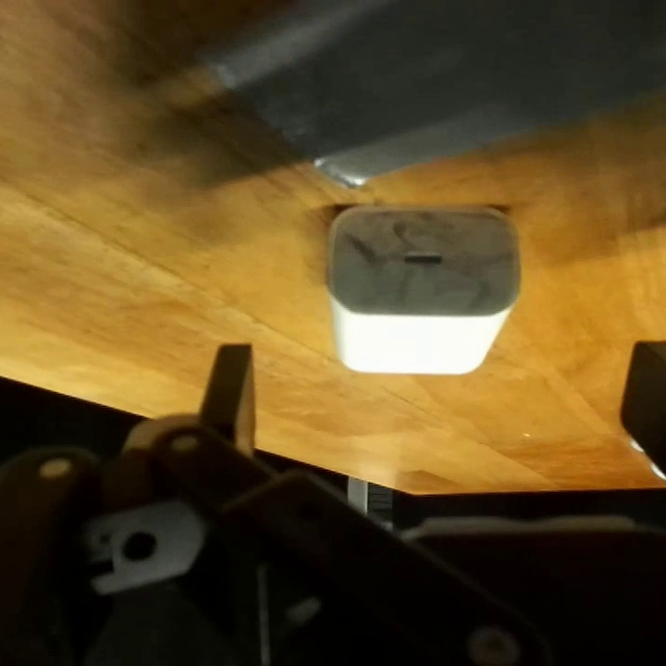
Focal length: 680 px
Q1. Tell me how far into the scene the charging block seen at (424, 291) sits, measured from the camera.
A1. I'd estimate 14.5 cm.

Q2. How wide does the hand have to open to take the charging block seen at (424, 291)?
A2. Probably around 4.1 cm.

